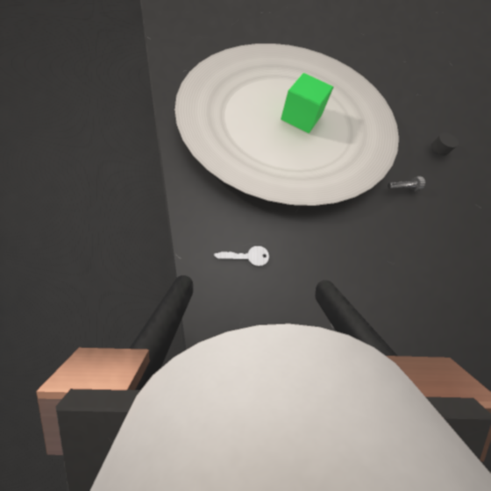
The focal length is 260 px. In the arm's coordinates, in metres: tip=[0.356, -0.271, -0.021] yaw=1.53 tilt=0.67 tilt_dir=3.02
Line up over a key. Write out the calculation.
Key: at (251, 256)
Going straight down, the gripper lands at: (243, 312)
Offset right in the picture ≈ 0.005 m
Offset up in the picture ≈ 0.048 m
Picture right, in the arm's axes = (cos(yaw), sin(yaw)) = (cos(1.53), sin(1.53)) = (0.041, 0.999)
Picture up, in the arm's axes = (-sin(yaw), cos(yaw)) = (-0.999, 0.041)
Move = offset right × picture right + offset up × picture up = 0.005 × (0.041, 0.999) + 0.048 × (-0.999, 0.041) = (-0.048, 0.007) m
Target = tip + move = (0.356, -0.271) + (-0.048, 0.007) = (0.308, -0.264) m
Distance to move = √((-0.048)² + 0.007²) = 0.049 m
Already lined up (within 0.02 m)? 0.049 ≥ 0.02, so no
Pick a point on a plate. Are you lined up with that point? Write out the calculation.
Plate: at (273, 149)
Going straight down, the gripper lands at: (243, 312)
Offset right in the picture ≈ 0.028 m
Offset up in the picture ≈ 0.173 m
Picture right, in the arm's axes = (cos(yaw), sin(yaw)) = (cos(1.53), sin(1.53)) = (0.041, 0.999)
Picture up, in the arm's axes = (-sin(yaw), cos(yaw)) = (-0.999, 0.041)
Move = offset right × picture right + offset up × picture up = 0.028 × (0.041, 0.999) + 0.173 × (-0.999, 0.041) = (-0.172, 0.035) m
Target = tip + move = (0.356, -0.271) + (-0.172, 0.035) = (0.184, -0.236) m
Distance to move = √((-0.172)² + 0.035²) = 0.176 m
Lined up (within 0.02 m)? 0.176 ≥ 0.02, so no
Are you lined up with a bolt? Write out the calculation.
Bolt: at (414, 185)
Going straight down, the gripper lands at: (243, 312)
Offset right in the picture ≈ 0.176 m
Offset up in the picture ≈ 0.136 m
Picture right, in the arm's axes = (cos(yaw), sin(yaw)) = (cos(1.53), sin(1.53)) = (0.041, 0.999)
Picture up, in the arm's axes = (-sin(yaw), cos(yaw)) = (-0.999, 0.041)
Move = offset right × picture right + offset up × picture up = 0.176 × (0.041, 0.999) + 0.136 × (-0.999, 0.041) = (-0.129, 0.181) m
Target = tip + move = (0.356, -0.271) + (-0.129, 0.181) = (0.227, -0.090) m
Distance to move = √((-0.129)² + 0.181²) = 0.222 m
Lined up (within 0.02 m)? 0.222 ≥ 0.02, so no
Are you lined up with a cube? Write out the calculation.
Cube: at (306, 102)
Going straight down, the gripper lands at: (243, 312)
Offset right in the picture ≈ 0.057 m
Offset up in the picture ≈ 0.207 m
Picture right, in the arm's axes = (cos(yaw), sin(yaw)) = (cos(1.53), sin(1.53)) = (0.041, 0.999)
Picture up, in the arm's axes = (-sin(yaw), cos(yaw)) = (-0.999, 0.041)
Move = offset right × picture right + offset up × picture up = 0.057 × (0.041, 0.999) + 0.207 × (-0.999, 0.041) = (-0.204, 0.065) m
Target = tip + move = (0.356, -0.271) + (-0.204, 0.065) = (0.152, -0.206) m
Distance to move = √((-0.204)² + 0.065²) = 0.214 m
Lined up (within 0.02 m)? 0.214 ≥ 0.02, so no
